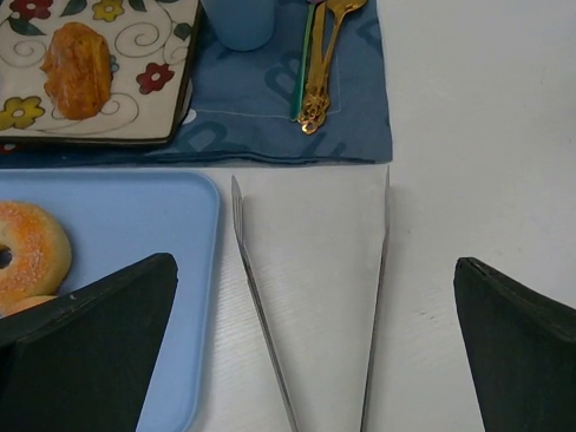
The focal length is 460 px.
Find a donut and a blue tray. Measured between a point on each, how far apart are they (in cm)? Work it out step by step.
Donut: at (18, 228), depth ≈ 34.6 cm
Blue tray: at (119, 216), depth ≈ 38.9 cm
Difference across the image ≈ 5.9 cm
Depth difference = 38.9 − 34.6 = 4.3 cm
Straight-line distance = √(difference across the image² + depth difference²) = √(5.9² + 4.3²) = 7.3 cm
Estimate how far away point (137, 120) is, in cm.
41.5
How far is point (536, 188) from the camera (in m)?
0.404
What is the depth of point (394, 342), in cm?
34.8
